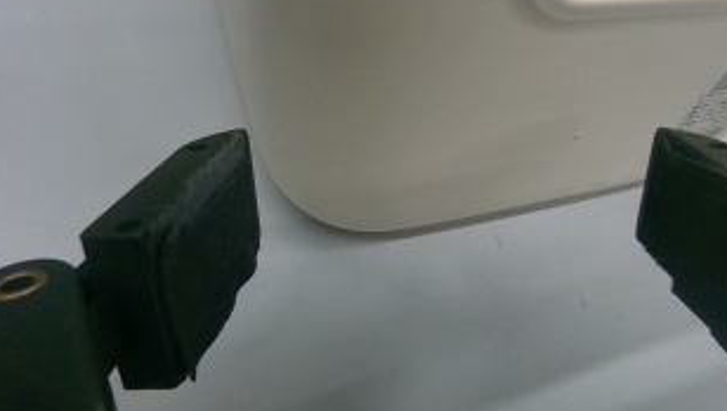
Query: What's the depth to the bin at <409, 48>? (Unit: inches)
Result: It's roughly 3.6 inches from the lens.
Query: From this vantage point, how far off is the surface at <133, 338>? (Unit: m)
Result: About 0.076 metres from the camera.
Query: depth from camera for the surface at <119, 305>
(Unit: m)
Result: The camera is 0.075 metres from the surface at <119, 305>.
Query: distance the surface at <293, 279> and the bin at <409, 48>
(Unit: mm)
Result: Roughly 77 millimetres in a straight line.
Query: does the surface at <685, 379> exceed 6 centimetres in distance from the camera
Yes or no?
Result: yes
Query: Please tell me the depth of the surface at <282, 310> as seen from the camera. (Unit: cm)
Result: Looks like 13.9 centimetres.
